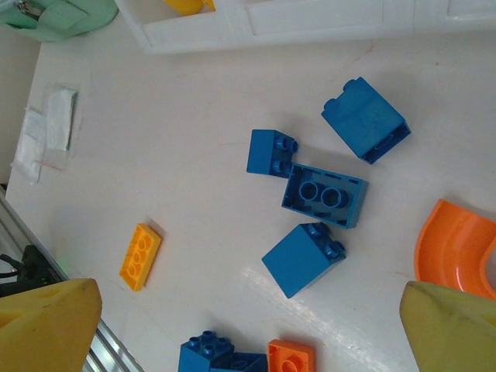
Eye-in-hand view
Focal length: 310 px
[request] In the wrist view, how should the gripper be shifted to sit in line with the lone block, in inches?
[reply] 2.6 to the right; 1.1 up
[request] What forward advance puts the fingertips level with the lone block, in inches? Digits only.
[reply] 4.2
